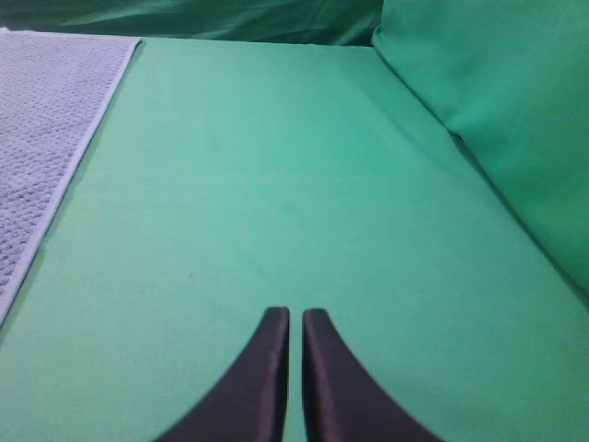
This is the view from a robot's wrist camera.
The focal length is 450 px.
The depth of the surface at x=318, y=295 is 11.5 inches.
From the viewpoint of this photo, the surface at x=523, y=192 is 14.1 inches away.
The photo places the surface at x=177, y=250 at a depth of 12.3 inches.
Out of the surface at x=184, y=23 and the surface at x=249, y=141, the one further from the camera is the surface at x=184, y=23.
